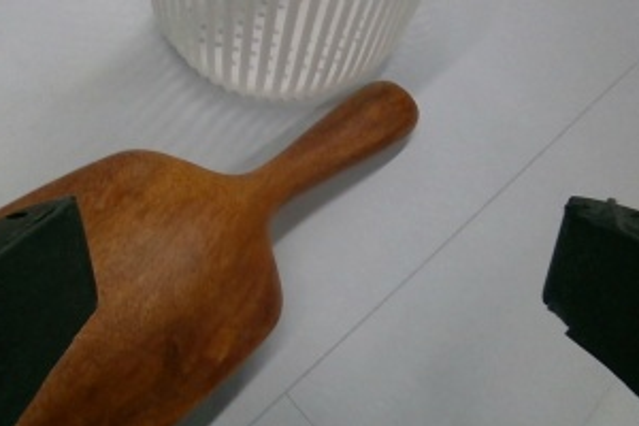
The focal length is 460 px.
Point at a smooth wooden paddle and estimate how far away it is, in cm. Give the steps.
Pixel: (175, 218)
Endpoints: (95, 165), (209, 391)
Span in the image = sqrt((209 - 95)**2 + (391 - 165)**2) = 253 px
Real span ~ 7.9 cm
Distance from the camera = focal length * real span / span in the image = 460 * 7.9 / 253 = 14.4 cm
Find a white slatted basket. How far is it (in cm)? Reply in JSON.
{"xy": [275, 47], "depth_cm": 17.1}
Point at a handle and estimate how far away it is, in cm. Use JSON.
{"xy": [371, 122], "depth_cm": 19.1}
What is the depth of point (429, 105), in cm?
22.7
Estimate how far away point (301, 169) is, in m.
0.174
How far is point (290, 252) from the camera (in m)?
0.189
